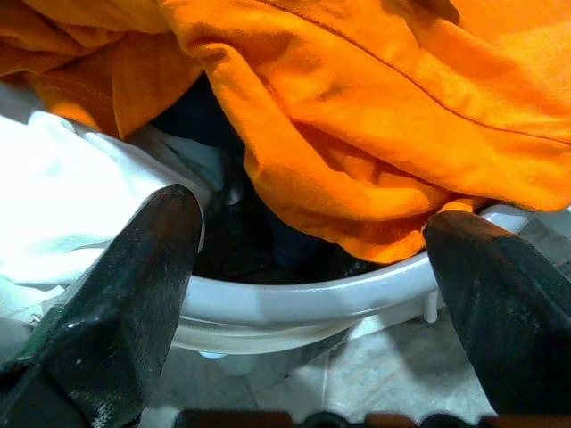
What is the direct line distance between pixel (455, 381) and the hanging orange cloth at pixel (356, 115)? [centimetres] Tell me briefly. Estimated: 65.7cm.
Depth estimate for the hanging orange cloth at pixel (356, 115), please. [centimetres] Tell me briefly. Approximately 12.9cm.
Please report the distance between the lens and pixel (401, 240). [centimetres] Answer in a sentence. It's about 15.5cm away.
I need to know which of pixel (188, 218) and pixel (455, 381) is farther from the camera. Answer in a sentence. That's pixel (455, 381).
